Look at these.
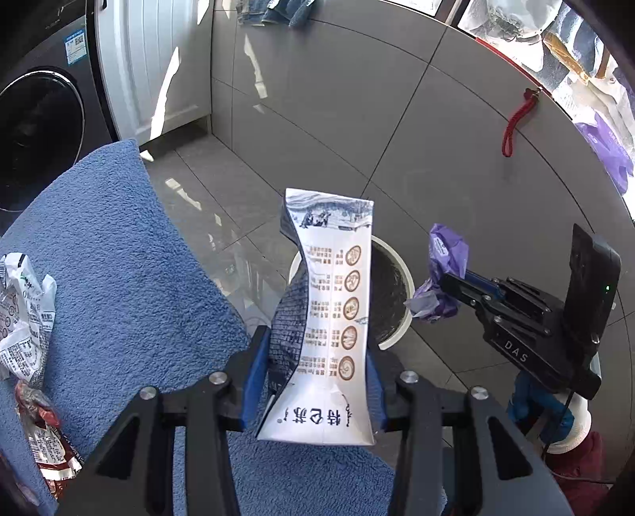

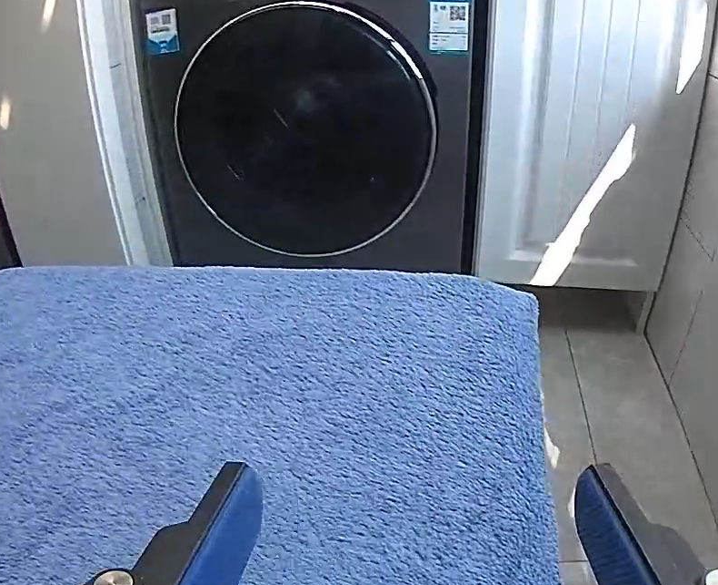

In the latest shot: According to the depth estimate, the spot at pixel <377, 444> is 33.5 cm from the camera.
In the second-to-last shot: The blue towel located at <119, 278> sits 15.9 cm from the camera.
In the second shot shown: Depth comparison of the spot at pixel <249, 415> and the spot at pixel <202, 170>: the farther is the spot at pixel <202, 170>.
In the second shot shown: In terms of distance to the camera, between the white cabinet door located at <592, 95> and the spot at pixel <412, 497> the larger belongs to the white cabinet door located at <592, 95>.
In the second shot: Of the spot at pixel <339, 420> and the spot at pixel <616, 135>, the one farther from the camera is the spot at pixel <616, 135>.
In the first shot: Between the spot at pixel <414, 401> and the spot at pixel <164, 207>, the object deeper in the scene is the spot at pixel <164, 207>.
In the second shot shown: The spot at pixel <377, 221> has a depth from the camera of 103.3 cm.
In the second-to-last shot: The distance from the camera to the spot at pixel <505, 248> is 35.3 cm.
